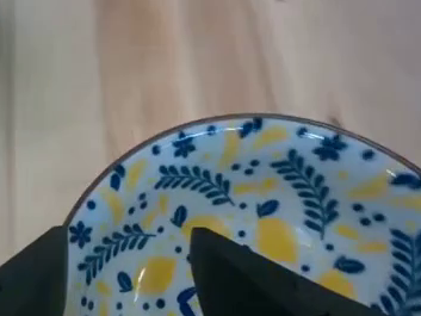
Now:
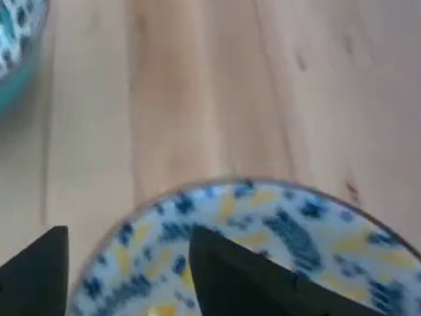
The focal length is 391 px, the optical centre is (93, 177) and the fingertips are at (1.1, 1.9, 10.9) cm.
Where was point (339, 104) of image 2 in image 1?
[321, 34]
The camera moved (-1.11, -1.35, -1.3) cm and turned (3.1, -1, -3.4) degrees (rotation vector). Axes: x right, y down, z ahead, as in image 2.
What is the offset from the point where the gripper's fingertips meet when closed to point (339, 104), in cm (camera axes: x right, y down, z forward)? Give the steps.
Same point in image 1: (321, 34)
Lens distortion: small
Corrected for the turn = (321, 34) rotated by (-3.1, 1, 3.4) degrees = (334, 70)
Shift in y = 70 - 104 = -34 px
Pixels from centre = 70 - 177 = -107 px
Depth = (focal length × move down - pixels from centre × move ahead) / shift = (391 × (-1.35) - (-107) × (-1.3)) / (-34) = (-527.85 - 139.1) / (-34) = -666.95 / (-34) = 19.6 cm
Right of the camera ≈ 12.5 cm
Down from the camera ≈ -3.7 cm
Offset = (right, down, depth) - fingertips = (12.5, -3.7, 19.6) - (1.1, 1.9, 10.9) = (11.4, -5.6, 8.7) cm
Is that point where the fingertips would close? no
